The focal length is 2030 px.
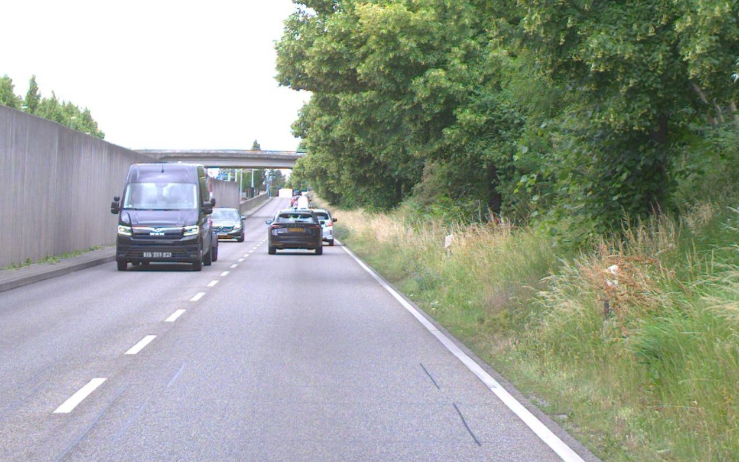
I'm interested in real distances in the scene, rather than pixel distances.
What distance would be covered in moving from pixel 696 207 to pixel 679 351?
8.92 m

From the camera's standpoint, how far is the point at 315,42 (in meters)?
43.4

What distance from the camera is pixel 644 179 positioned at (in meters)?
22.7

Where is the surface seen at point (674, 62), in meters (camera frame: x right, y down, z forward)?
(3.21, -1.76, 21.41)

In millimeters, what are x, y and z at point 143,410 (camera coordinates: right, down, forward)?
(-1696, 1336, 15199)

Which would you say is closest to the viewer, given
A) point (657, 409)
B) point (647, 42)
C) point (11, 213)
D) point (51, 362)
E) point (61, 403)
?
point (657, 409)

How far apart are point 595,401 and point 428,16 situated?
2530cm

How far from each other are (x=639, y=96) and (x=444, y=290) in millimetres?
13498

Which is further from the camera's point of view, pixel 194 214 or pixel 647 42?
pixel 194 214

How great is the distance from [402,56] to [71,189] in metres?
11.2

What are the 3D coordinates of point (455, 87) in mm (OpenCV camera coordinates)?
(1699, -2820, 40093)

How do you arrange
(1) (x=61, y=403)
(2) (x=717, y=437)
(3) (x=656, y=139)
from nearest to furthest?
(2) (x=717, y=437) → (1) (x=61, y=403) → (3) (x=656, y=139)

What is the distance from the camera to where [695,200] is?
24330 mm

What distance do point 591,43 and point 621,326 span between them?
517cm

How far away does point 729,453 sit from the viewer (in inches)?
454

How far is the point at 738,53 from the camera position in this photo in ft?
67.6

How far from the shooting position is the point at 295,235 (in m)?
64.8

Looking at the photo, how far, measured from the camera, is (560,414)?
593 inches

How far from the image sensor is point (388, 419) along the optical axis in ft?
48.6

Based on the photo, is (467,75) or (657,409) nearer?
(657,409)

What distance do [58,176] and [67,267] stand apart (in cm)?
311

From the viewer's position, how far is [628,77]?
22.8 m

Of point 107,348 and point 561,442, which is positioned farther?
point 107,348
